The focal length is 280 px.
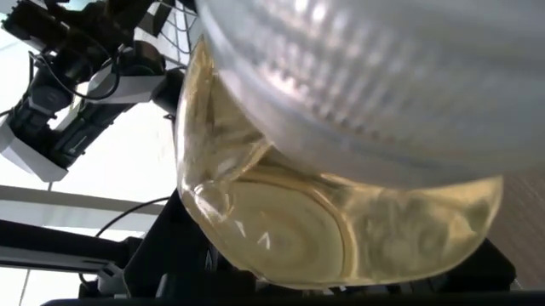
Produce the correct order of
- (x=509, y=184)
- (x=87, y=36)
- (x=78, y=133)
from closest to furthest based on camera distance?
(x=509, y=184)
(x=87, y=36)
(x=78, y=133)

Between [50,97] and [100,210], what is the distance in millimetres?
1202

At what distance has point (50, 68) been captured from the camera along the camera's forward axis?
44.5cm

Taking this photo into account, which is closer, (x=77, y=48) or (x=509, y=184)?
(x=509, y=184)

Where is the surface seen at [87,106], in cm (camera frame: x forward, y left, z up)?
(51.2, 34.2, 8.6)

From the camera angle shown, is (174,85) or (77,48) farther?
(174,85)

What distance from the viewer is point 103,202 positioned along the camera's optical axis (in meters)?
1.497

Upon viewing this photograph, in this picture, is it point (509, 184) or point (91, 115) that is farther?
point (91, 115)

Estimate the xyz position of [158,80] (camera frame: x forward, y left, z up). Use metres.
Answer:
(0.519, 0.212, 0.136)

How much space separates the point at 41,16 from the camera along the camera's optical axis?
0.409 m

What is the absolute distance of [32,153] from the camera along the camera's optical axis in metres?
0.514

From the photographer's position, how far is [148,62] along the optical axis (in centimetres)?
49.7

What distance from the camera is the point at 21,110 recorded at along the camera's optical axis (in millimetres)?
488

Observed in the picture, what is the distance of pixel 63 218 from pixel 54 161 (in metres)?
1.110

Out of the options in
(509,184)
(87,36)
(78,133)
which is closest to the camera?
(509,184)

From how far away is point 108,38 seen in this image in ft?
1.442

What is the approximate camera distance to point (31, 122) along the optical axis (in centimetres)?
49.9

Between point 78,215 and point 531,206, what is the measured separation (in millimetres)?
1723

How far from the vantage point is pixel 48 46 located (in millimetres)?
431

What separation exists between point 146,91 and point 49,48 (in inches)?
5.97

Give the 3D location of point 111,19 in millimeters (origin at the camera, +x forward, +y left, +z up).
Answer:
(425, 248, 207)

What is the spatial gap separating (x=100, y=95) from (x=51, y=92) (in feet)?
0.261

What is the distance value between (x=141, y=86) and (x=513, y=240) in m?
0.562
